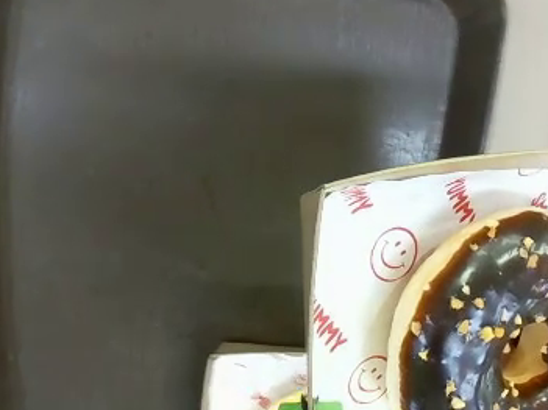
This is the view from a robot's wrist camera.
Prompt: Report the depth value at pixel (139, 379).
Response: Approximately 340 mm

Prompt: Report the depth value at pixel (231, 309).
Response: Approximately 335 mm

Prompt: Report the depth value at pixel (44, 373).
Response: Approximately 333 mm

